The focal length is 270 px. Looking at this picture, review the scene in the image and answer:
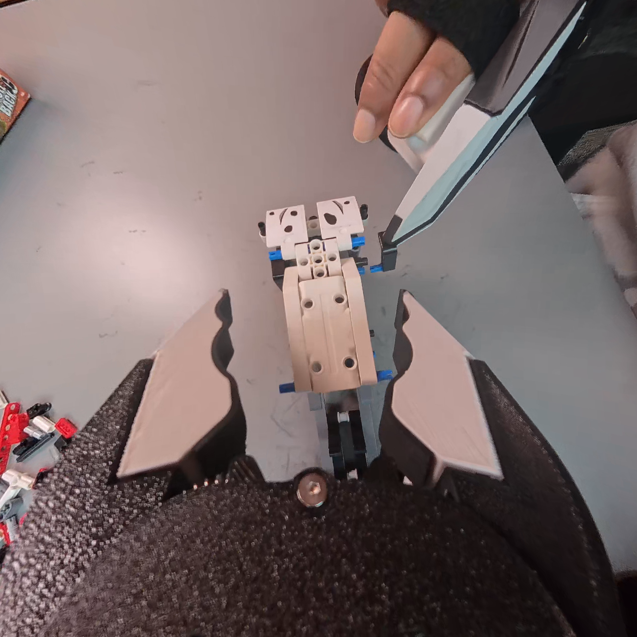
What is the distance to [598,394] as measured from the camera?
0.19 m

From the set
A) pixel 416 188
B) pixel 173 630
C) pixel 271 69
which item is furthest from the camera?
pixel 271 69

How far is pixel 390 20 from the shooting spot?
0.352 ft

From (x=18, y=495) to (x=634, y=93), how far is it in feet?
2.41

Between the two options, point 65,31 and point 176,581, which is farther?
point 65,31

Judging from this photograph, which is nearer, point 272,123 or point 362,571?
point 362,571

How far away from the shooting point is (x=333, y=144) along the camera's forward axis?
0.854 feet

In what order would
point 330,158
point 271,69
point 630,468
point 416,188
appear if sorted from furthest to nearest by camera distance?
point 271,69 → point 330,158 → point 630,468 → point 416,188

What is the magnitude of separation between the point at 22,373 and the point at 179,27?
16.18 inches

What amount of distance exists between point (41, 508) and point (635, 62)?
1.991 ft

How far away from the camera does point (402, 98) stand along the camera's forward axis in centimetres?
11.6

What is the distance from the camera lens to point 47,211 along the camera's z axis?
272 mm

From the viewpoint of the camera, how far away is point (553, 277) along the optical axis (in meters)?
0.21

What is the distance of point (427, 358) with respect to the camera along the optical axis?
0.09 metres

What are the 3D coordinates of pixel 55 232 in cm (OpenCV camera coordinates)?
(-26.1, -8.5, 26.5)

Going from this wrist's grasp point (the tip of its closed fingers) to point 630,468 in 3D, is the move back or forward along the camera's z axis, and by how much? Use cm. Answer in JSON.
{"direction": "forward", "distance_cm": 2.6}

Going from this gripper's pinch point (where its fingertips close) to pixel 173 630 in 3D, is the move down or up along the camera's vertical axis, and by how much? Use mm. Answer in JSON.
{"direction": "down", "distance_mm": 57}

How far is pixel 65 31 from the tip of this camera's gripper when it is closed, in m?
0.50

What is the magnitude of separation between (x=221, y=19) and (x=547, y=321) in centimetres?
46.8

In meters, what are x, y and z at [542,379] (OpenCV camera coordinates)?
(0.165, 0.045, 0.196)

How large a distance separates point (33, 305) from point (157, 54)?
30.9 centimetres

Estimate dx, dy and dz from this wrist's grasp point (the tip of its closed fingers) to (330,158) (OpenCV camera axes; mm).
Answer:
(11, -139, 104)

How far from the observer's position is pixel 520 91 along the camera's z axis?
0.339 ft

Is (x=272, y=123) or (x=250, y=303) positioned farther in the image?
(x=272, y=123)

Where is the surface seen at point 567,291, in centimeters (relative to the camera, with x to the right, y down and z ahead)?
(19.5, -2.1, 20.9)

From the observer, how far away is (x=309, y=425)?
0.671 feet

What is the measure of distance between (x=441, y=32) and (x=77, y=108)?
0.40 meters
